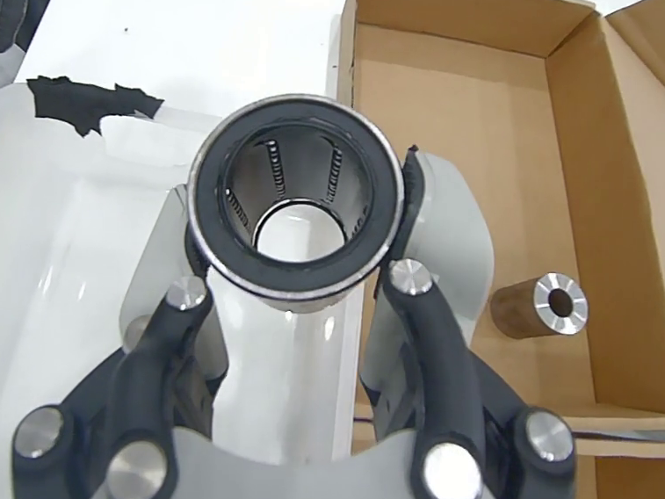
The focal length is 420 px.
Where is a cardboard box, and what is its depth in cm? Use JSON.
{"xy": [459, 107], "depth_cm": 36.4}
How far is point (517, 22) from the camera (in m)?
0.365
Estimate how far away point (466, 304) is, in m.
0.096
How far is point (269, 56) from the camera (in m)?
0.355
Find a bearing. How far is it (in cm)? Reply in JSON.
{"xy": [292, 279], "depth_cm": 10.3}
